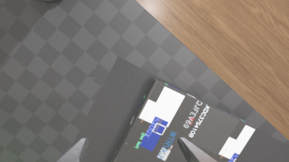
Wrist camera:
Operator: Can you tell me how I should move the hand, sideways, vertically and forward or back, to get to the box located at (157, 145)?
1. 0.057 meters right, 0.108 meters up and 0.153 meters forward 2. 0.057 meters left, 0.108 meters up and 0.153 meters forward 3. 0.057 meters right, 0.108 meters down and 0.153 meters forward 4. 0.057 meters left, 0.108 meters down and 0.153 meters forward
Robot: 3
